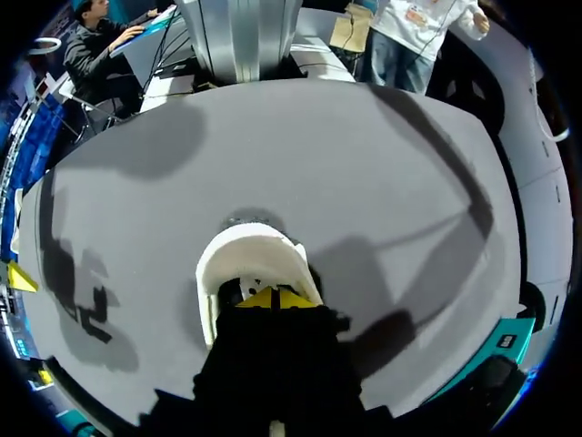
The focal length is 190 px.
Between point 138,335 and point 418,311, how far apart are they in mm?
363

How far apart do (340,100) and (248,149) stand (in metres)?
0.170

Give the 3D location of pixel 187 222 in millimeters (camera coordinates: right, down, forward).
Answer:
(-105, 5, 192)

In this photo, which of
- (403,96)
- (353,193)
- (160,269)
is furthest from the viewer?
(403,96)

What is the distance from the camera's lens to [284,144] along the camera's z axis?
8.81 inches

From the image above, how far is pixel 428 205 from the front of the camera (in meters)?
0.226

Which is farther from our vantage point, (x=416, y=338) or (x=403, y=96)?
(x=403, y=96)

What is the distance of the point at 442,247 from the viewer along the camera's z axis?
0.701 feet

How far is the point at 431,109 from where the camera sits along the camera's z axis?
288 mm

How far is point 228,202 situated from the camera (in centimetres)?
20.1

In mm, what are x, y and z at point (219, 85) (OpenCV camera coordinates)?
(-229, -469, 535)

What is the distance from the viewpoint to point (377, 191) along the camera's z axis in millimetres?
221

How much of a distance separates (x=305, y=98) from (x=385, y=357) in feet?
1.234

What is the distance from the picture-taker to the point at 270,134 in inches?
8.89

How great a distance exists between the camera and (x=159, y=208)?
0.192 metres

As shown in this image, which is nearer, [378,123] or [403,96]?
[378,123]

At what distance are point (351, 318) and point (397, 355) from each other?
10.6cm

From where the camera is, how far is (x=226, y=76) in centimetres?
49.0

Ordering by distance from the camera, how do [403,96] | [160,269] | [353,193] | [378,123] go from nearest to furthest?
[160,269], [353,193], [378,123], [403,96]

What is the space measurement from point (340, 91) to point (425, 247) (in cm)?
27.3

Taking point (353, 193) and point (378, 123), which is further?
point (378, 123)

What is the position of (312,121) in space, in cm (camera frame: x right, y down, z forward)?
(3.8, -13.0, 23.6)

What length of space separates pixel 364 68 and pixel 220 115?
0.989 m
